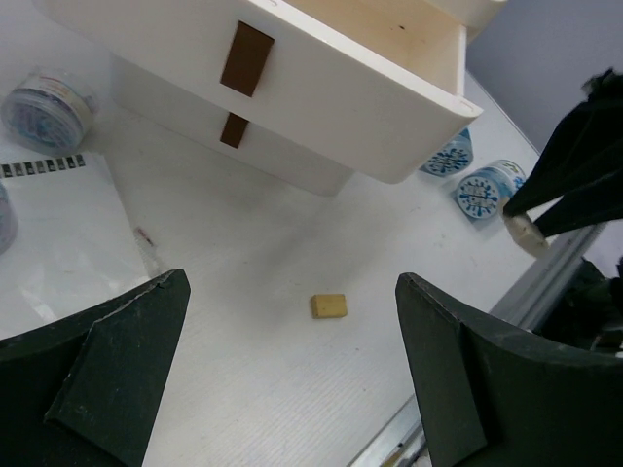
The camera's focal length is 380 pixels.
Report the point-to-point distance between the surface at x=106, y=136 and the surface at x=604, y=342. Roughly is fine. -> 66 cm.
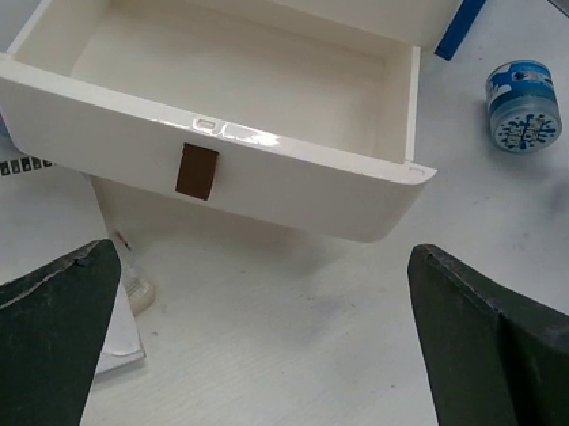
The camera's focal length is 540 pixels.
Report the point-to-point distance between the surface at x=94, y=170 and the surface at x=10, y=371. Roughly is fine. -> 27 cm.
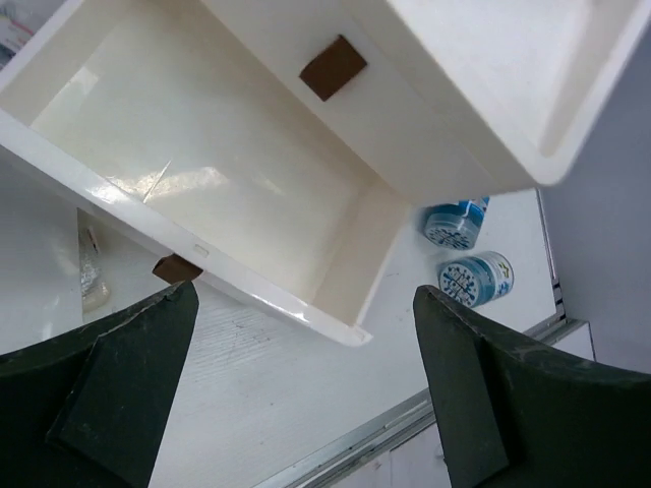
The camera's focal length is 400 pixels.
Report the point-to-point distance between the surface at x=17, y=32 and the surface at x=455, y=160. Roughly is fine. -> 29 cm.
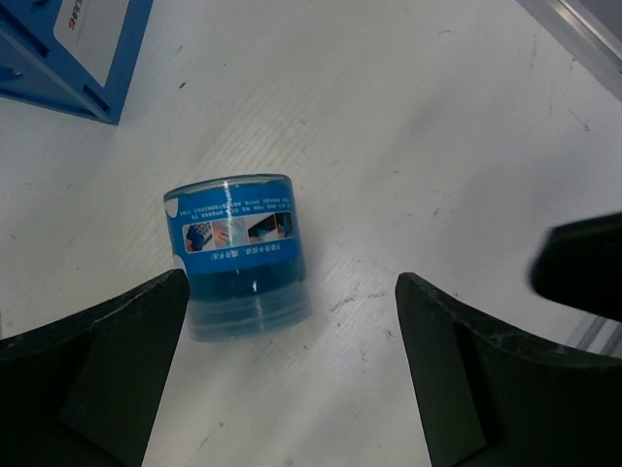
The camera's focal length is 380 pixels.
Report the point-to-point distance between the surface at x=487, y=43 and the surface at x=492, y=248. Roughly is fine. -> 14 cm.
